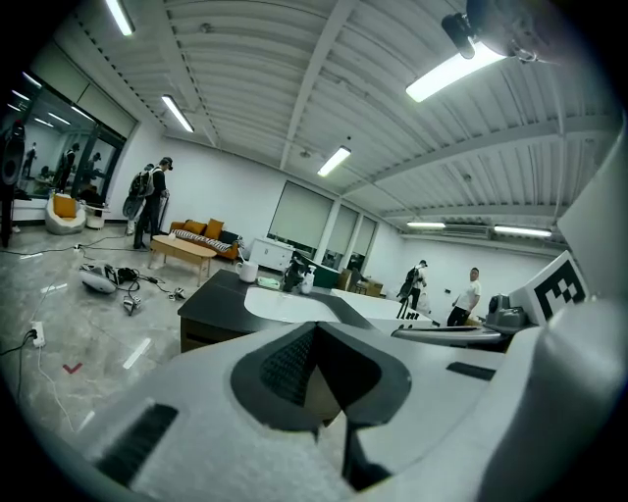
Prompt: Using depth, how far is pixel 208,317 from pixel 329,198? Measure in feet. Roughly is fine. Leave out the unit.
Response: 15

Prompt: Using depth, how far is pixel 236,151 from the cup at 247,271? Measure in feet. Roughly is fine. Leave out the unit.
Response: 13

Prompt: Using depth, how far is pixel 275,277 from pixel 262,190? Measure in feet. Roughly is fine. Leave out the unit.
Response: 8

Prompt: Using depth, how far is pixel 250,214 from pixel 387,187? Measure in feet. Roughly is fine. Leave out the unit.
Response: 12

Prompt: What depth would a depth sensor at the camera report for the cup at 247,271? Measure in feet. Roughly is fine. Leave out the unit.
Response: 2

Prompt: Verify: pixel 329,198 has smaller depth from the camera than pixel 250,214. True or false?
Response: False.

